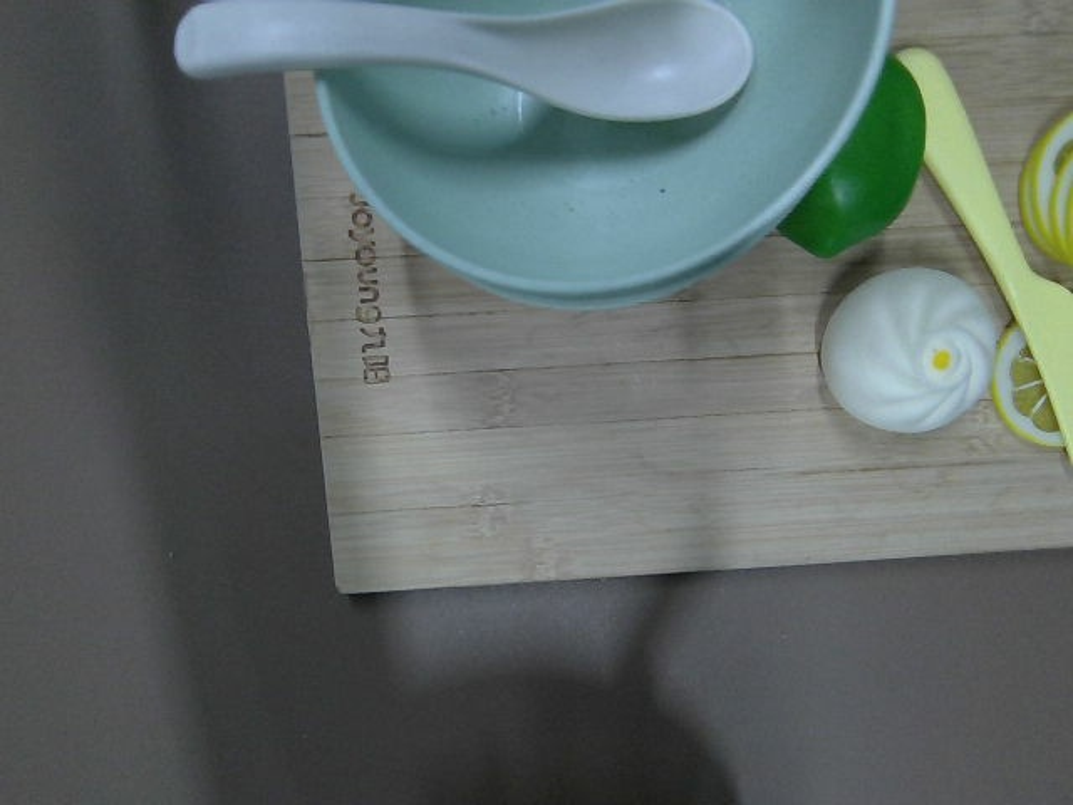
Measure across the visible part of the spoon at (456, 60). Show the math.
Physical size ≈ 15.0 cm
Edge pixels: (176, 60), (751, 60)
Size in the image = 751 - 176 = 575 px
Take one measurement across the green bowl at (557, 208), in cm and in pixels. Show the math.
Physical size ≈ 10.9 cm
Edge pixels: (376, 205), (855, 121)
Size in the image = sqrt((855 - 376)^2 + (205 - 121)^2) = 486 px
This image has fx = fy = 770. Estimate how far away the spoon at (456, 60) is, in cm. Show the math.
Distance from the camera = focal length * physical size / size in the image = 770 * 15.0 / 575 = 20.1 cm
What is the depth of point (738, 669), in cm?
32.5
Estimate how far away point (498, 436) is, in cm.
30.0
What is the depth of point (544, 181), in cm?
23.2
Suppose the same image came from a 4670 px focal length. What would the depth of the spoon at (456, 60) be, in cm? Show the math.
Distance from the camera = focal length * physical size / size in the image = 4670 * 15.0 / 575 = 121.8 cm
